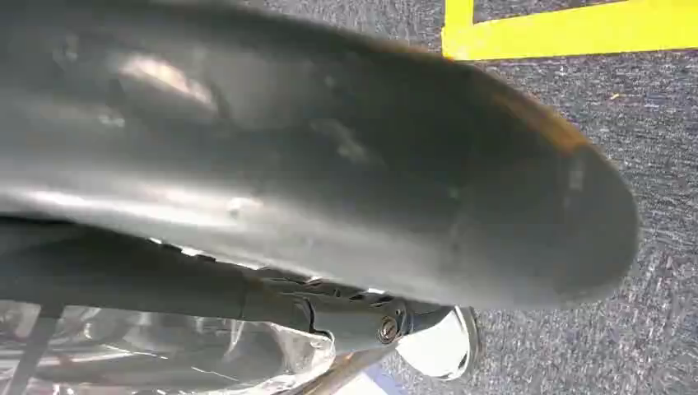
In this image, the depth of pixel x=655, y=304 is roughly 474 millimetres.
